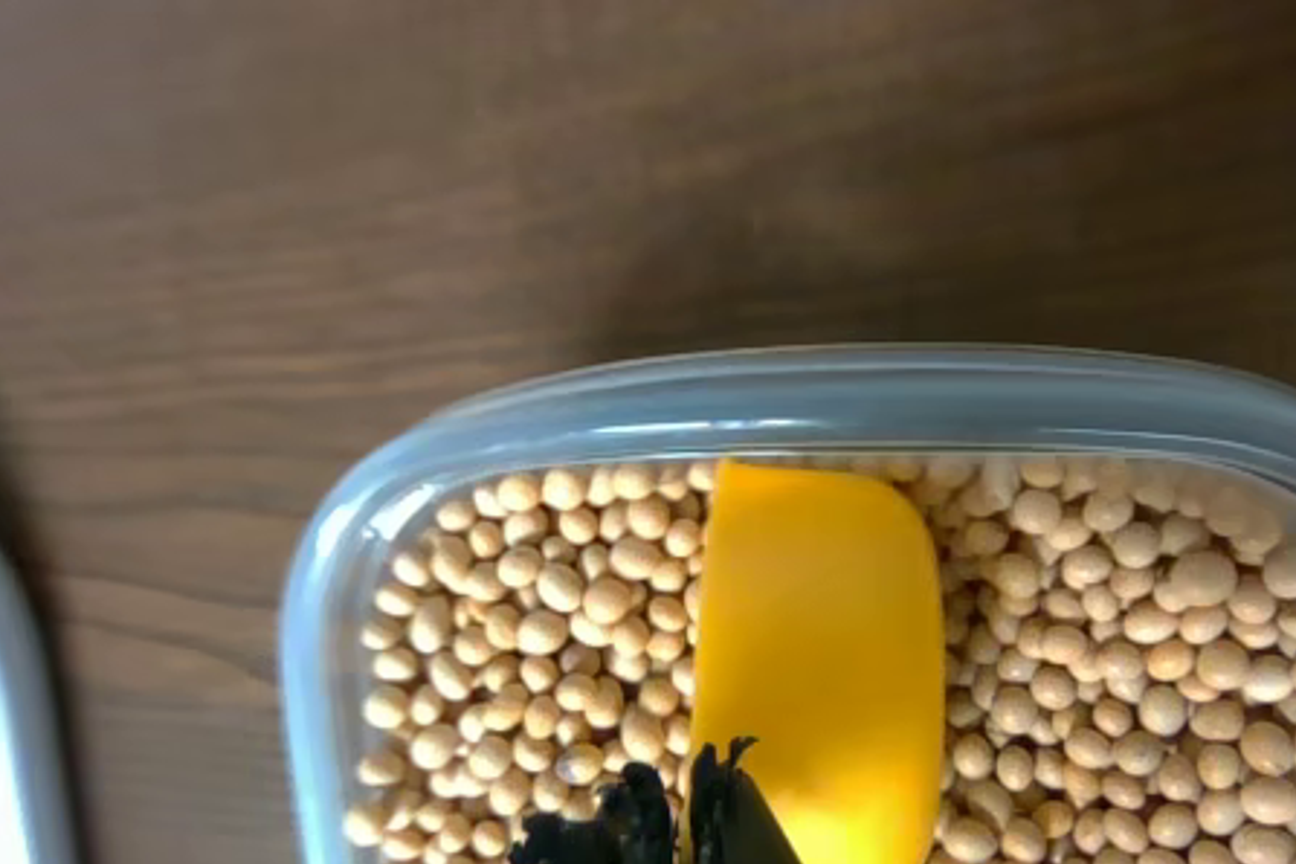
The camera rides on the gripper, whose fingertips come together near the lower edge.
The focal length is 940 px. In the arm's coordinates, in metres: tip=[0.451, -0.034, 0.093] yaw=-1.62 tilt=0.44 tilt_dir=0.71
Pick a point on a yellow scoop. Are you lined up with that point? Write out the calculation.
Yellow scoop: pixel (819, 662)
Where the gripper would land: (809, 631)
Error right in the picture ≈ 0.012 m
Error up in the picture ≈ 0.015 m, after correcting for the viewing angle (in raw pixels, the point is below the landing spot)
Picture right, in the arm's axes = (cos(yaw), sin(yaw)) = (cos(-1.62), sin(-1.62)) = (-0.049, -0.999)
Picture up, in the arm's axes = (-sin(yaw), cos(yaw)) = (0.999, -0.049)
Move = error right × picture right + error up × picture up = 0.012 × (-0.049, -0.999) + 0.015 × (0.999, -0.049) = (0.014, -0.013) m
New position = tip + move = (0.451, -0.034) + (0.014, -0.013) = (0.465, -0.047) m
Distance to move = √(0.014² + (-0.013)²) = 0.019 m
Lined up (within 0.02 m)? 0.019 < 0.02, so yes
